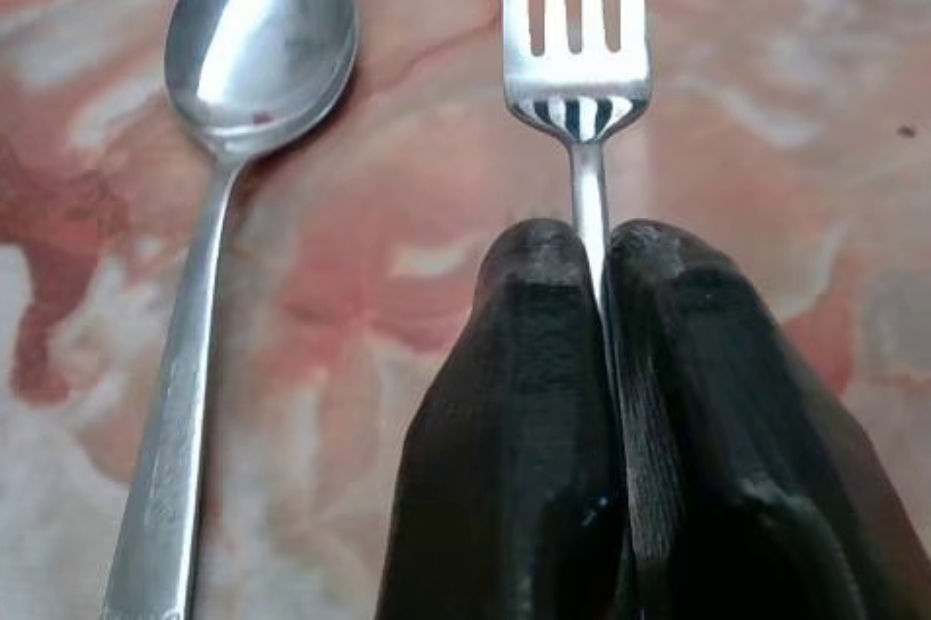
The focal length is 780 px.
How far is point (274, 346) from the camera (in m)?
0.142
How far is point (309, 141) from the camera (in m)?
0.165
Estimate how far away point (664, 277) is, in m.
0.075
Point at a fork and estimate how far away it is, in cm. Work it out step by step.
Pixel: (582, 94)
Endpoints: (506, 100), (649, 96)
Size in pixels = √((649 - 506)² + (100 - 96)²) = 143 px
Actual size ≈ 2.1 cm
Distance = focal length × actual size / size in pixels = 780 × 2.1 / 143 = 11.5 cm
